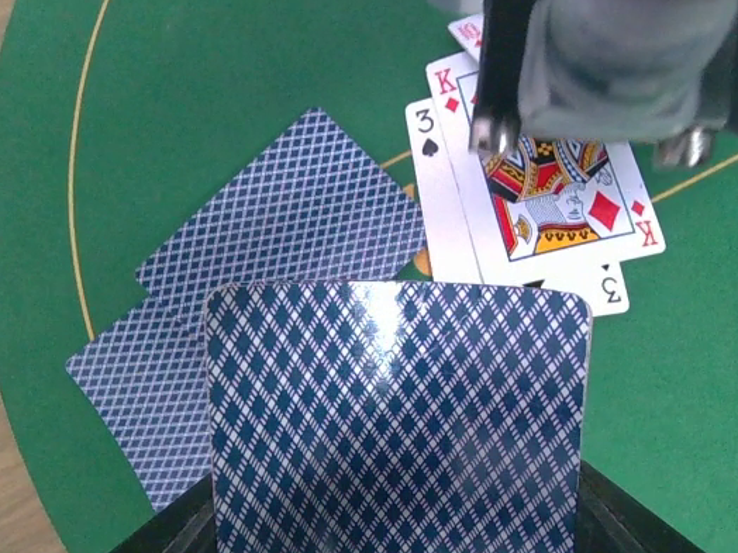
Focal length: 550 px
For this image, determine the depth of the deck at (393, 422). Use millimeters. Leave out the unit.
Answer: 77
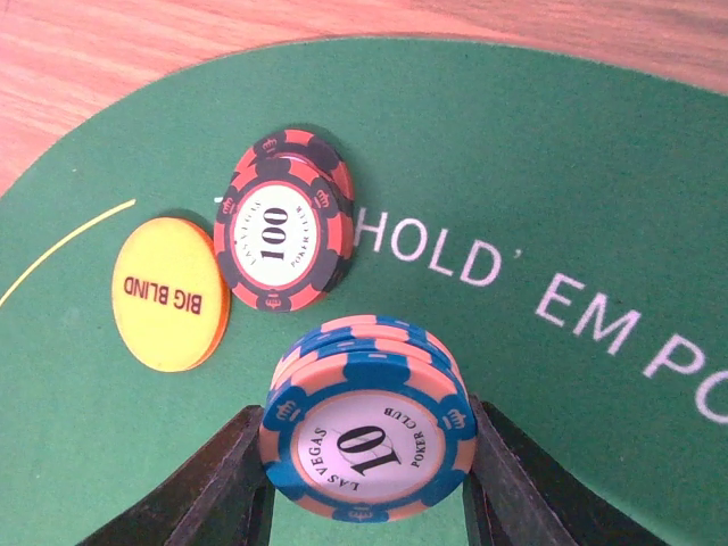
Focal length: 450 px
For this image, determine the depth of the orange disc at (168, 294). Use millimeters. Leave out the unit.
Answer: 138
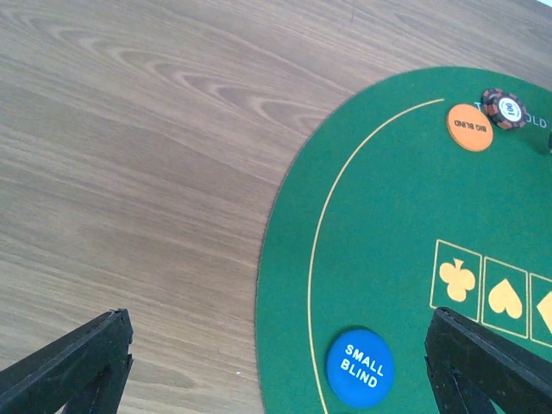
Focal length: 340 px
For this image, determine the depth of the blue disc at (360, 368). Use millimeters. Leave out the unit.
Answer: 222
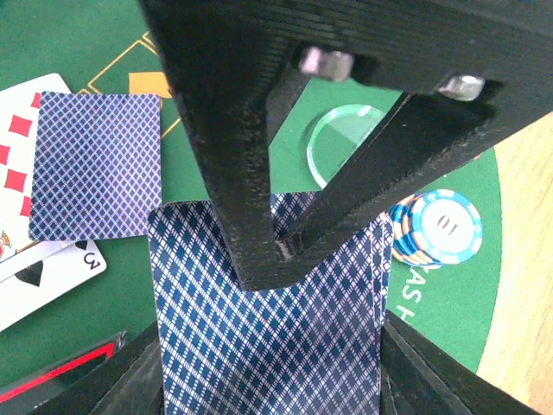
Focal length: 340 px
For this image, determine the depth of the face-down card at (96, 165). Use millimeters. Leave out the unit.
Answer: 180
